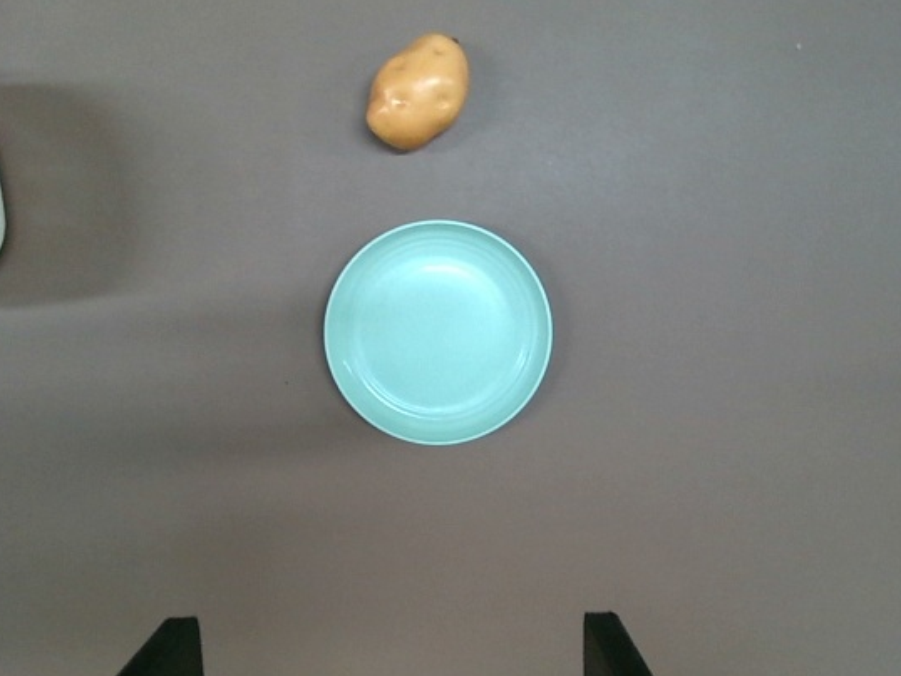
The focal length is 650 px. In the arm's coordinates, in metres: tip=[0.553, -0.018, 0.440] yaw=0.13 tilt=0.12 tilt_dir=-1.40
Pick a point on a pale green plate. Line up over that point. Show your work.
Pale green plate: pixel (439, 333)
Spot straight below the gripper: (427, 327)
Offset right in the image ≈ 0.010 m
Offset up in the image ≈ -0.005 m
Image right, in the arm's axes = (cos(yaw), sin(yaw)) = (cos(0.13), sin(0.13)) = (0.992, 0.130)
Image up, in the arm's axes = (-sin(yaw), cos(yaw)) = (-0.130, 0.992)
Move = offset right * image right + offset up * image up = 0.010 * (0.992, 0.130) + (-0.005) * (-0.130, 0.992) = (0.011, -0.004) m
New position = tip + move = (0.553, -0.018) + (0.011, -0.004) = (0.564, -0.022) m
Length of the move = sqrt(0.011^2 + (-0.004)^2) = 0.012 m
Lined up already (within 0.02 m)? 0.012 < 0.02, so yes
